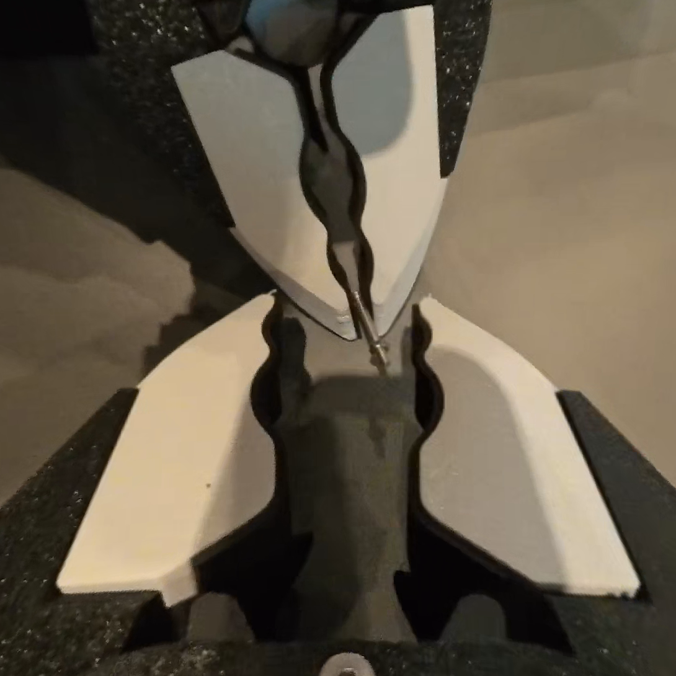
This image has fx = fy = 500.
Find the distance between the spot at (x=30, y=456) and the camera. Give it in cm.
About 13.9 cm.
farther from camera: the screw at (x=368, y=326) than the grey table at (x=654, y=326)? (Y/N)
N.
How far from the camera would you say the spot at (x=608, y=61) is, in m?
About 0.276 m.
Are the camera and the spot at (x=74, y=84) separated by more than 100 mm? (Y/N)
Y.
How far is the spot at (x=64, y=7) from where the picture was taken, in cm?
About 18.6 cm.
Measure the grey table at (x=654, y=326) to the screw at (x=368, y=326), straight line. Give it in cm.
About 12.4 cm.
